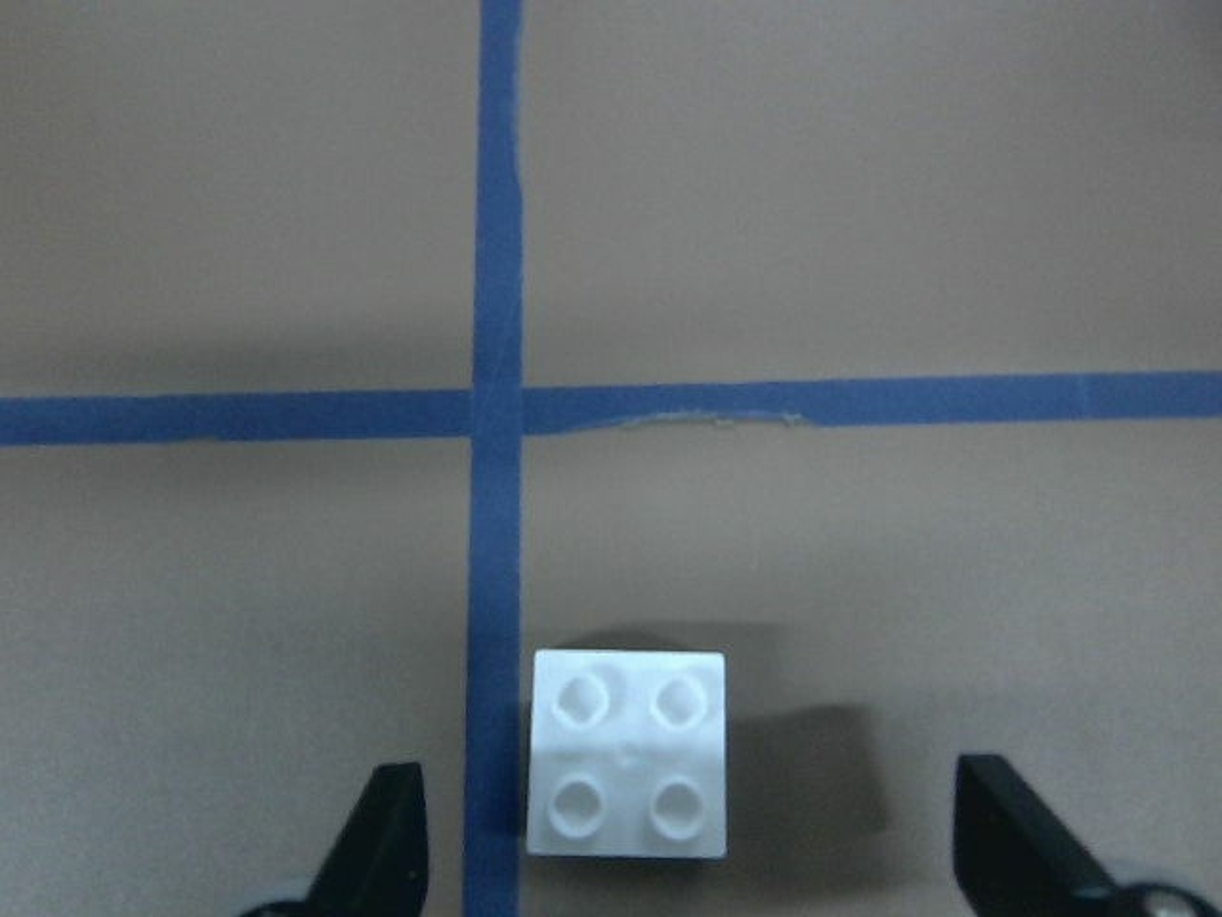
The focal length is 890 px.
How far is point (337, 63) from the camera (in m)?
0.195
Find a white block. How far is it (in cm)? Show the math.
Location: (625, 725)
Edge pixels: (625, 854), (630, 652)
Size in pixels = √((630 - 625)² + (854 - 652)²) = 202 px
True size ≈ 3.1 cm
Depth = focal length × true size / size in pixels = 890 × 3.1 / 202 = 13.7 cm
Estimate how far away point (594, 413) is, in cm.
17.6
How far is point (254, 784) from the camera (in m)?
0.161
